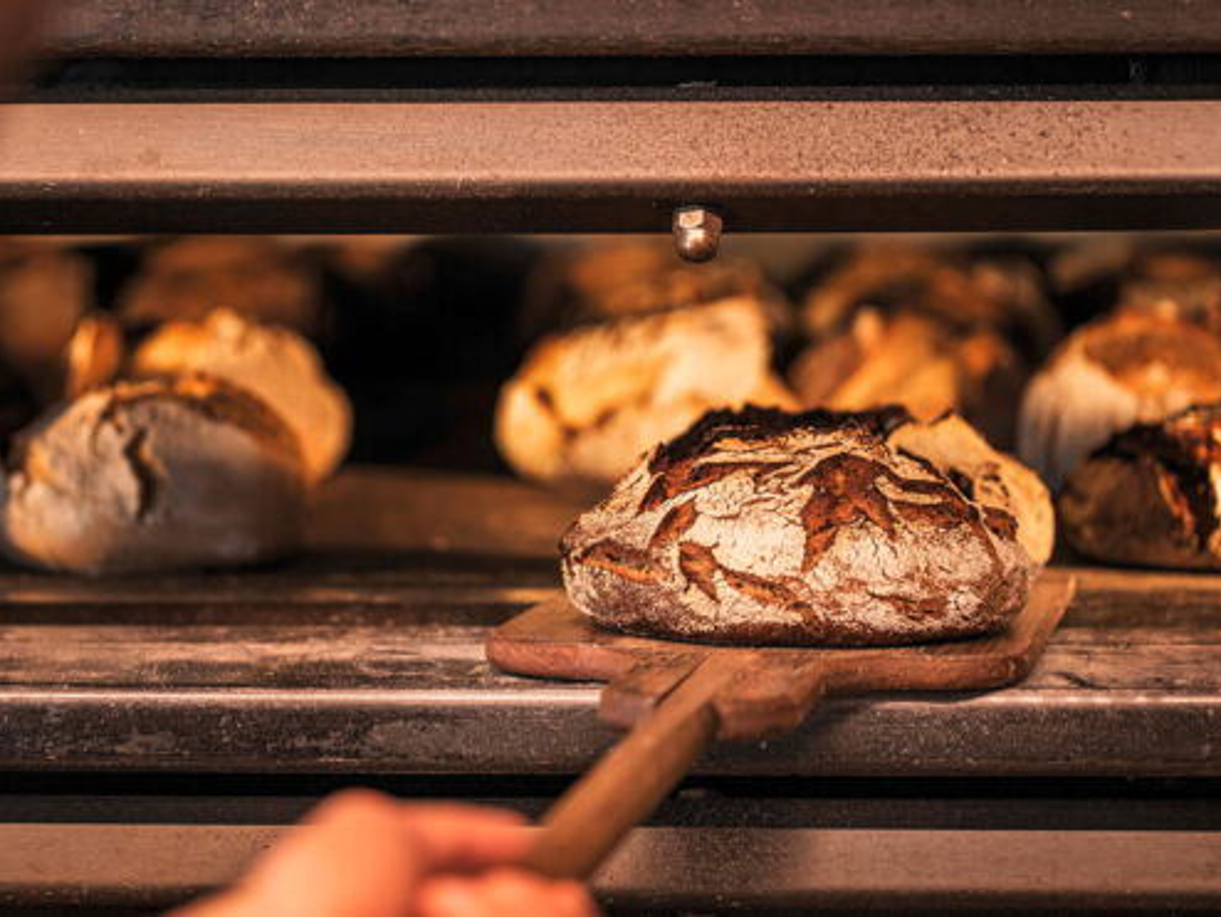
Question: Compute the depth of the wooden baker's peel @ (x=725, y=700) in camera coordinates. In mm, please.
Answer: 1308 mm

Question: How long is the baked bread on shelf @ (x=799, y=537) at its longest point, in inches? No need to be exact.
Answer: 10 in

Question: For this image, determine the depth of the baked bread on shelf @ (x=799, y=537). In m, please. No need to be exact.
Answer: 1.49 m

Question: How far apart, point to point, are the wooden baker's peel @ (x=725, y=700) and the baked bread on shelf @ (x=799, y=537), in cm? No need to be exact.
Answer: 20 cm

